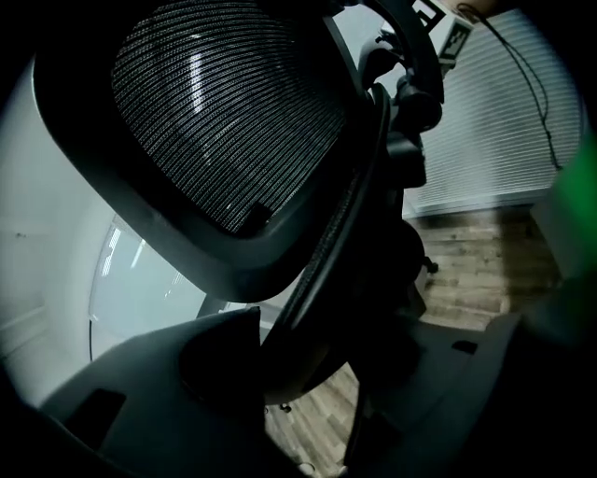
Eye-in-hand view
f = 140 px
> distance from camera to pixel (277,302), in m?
It's about 1.678 m away.
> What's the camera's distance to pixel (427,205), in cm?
Approximately 81.6 cm.
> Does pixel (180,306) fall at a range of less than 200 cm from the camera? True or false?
true
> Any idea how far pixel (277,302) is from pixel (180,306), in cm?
Estimated: 114.2 cm.
